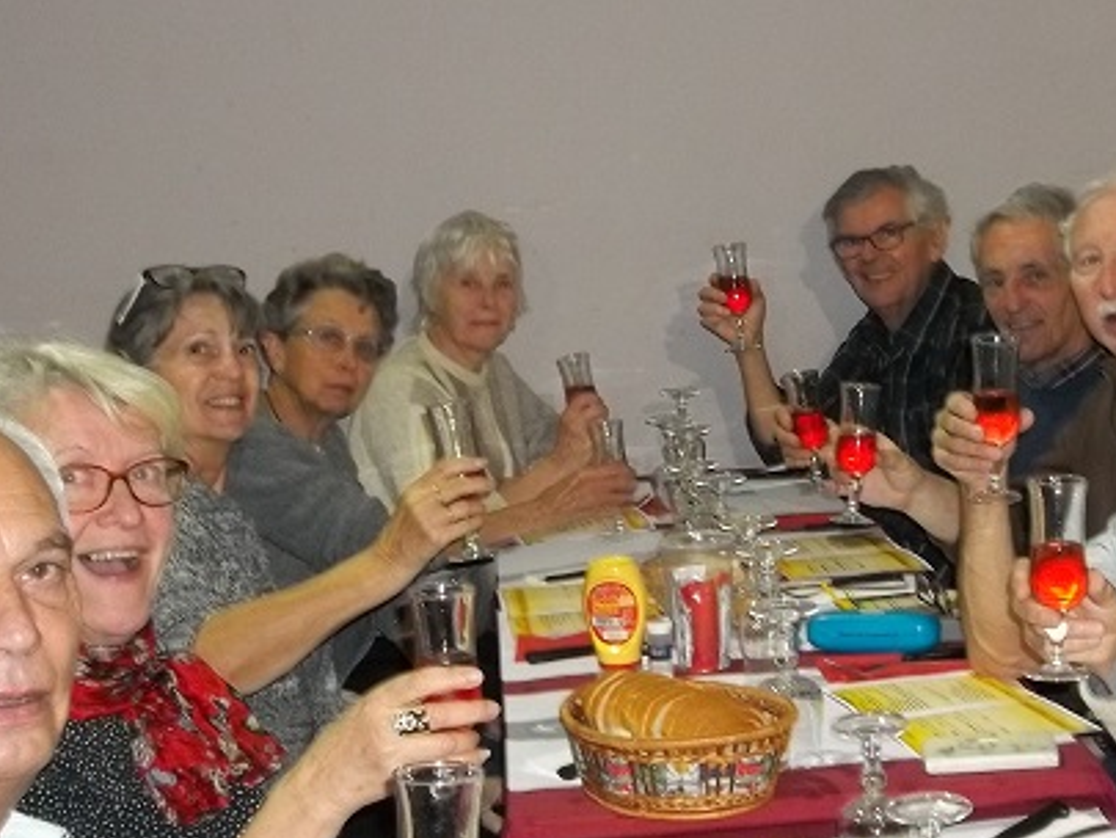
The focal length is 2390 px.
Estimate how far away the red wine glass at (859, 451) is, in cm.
274.0
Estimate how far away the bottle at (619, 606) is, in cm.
301.3
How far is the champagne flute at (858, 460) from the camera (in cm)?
274.0
